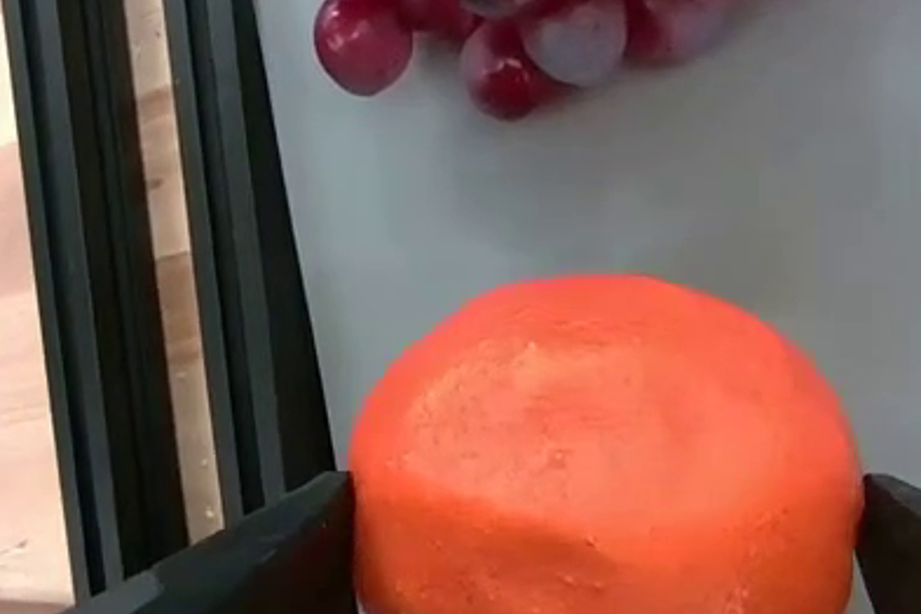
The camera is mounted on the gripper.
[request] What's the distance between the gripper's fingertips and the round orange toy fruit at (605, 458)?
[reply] 0.024 m
